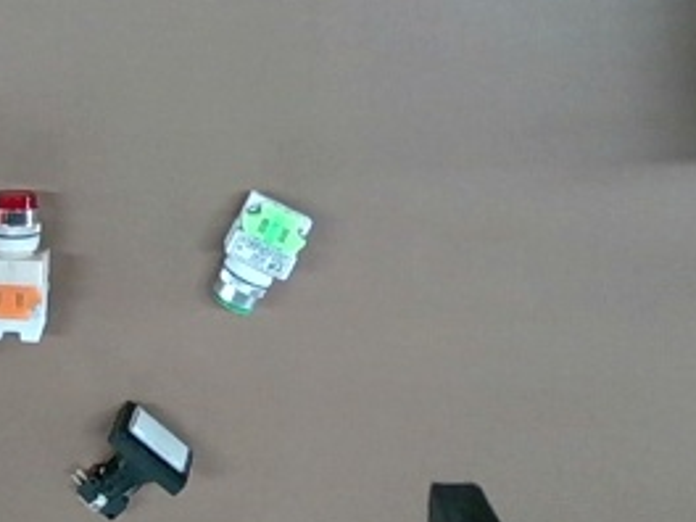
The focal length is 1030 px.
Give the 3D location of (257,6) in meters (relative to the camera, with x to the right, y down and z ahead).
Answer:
(-0.050, -0.140, 0.550)

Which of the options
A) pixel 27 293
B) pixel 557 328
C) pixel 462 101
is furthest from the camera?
pixel 557 328

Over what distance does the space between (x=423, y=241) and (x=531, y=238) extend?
2.45 inches

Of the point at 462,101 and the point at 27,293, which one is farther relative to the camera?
the point at 462,101

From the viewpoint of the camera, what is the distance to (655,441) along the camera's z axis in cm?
65.3

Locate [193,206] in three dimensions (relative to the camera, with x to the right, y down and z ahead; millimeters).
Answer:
(-87, -31, 574)

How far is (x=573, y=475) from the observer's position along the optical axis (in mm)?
651

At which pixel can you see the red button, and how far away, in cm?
[9,267], 53.9 cm

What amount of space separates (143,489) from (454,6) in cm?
33.2

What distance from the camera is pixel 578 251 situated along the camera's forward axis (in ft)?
2.02

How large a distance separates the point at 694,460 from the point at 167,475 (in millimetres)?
314

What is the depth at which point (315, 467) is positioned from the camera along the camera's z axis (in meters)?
0.63

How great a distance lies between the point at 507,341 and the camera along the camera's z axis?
62.3 centimetres

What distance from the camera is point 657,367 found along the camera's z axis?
0.64 m

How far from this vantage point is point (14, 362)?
0.58 meters

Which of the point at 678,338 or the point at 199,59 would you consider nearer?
the point at 199,59

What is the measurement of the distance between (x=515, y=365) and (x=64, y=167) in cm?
28.5

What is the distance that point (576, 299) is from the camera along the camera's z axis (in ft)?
2.04
